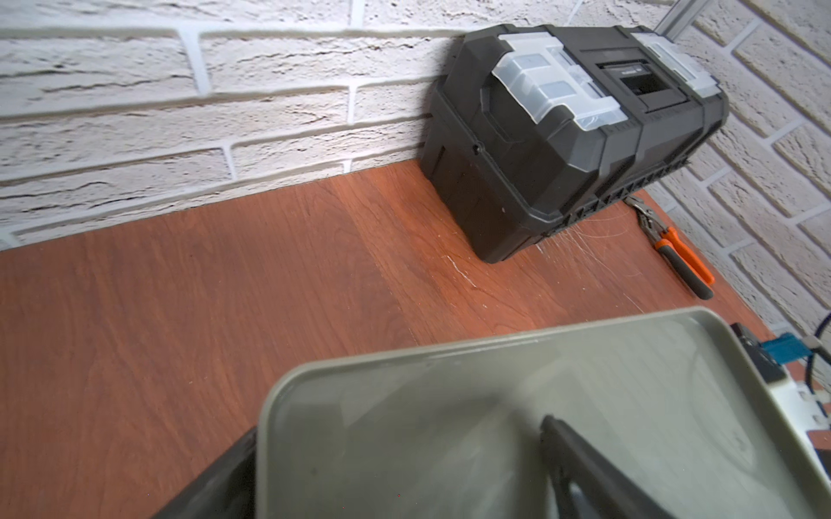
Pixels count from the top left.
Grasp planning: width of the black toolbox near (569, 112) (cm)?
about 21.3 cm
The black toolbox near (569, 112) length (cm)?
about 42.9 cm
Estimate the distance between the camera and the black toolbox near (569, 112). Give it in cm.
about 25.9 cm
